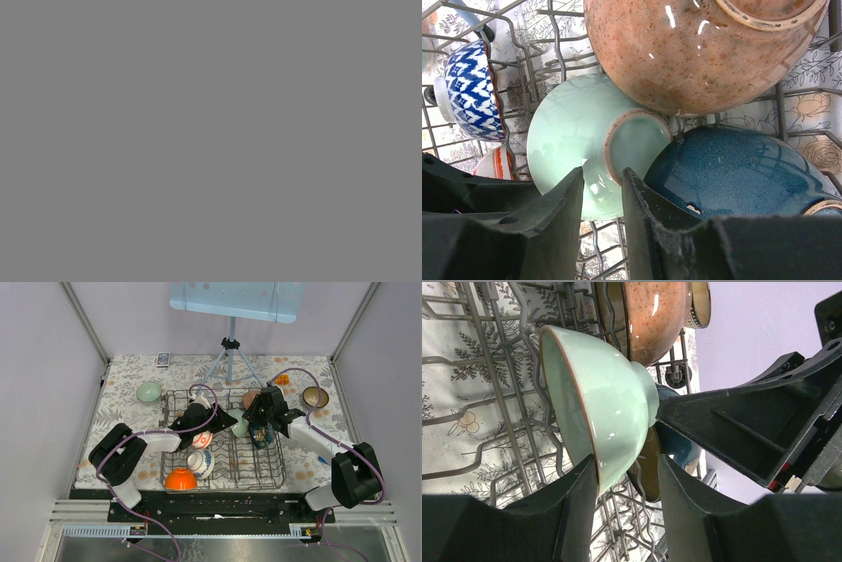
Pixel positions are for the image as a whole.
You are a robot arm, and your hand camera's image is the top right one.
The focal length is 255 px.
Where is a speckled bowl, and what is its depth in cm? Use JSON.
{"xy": [693, 51], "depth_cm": 10.9}
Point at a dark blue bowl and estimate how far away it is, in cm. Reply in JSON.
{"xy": [733, 174], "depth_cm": 11.5}
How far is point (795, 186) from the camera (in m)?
0.11
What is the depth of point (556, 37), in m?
0.25
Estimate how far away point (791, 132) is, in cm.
18.4
